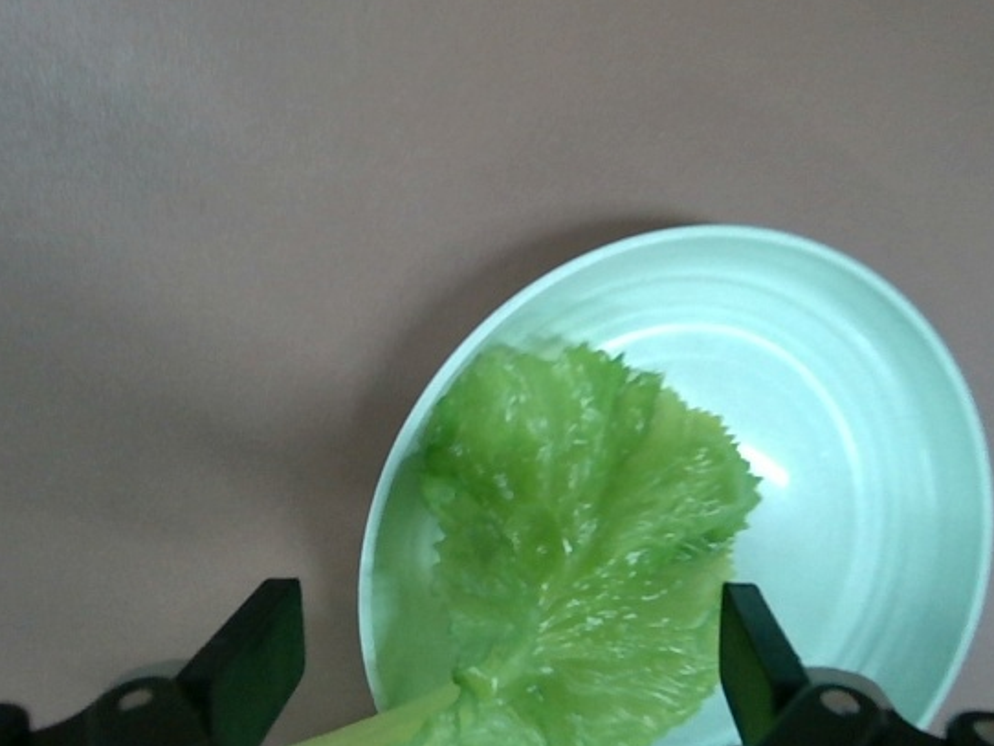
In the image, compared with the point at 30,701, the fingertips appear higher.
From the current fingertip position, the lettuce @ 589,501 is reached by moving 1.9cm right, 2.4cm up and 1.7cm forward.
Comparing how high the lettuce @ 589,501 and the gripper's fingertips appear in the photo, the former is higher.
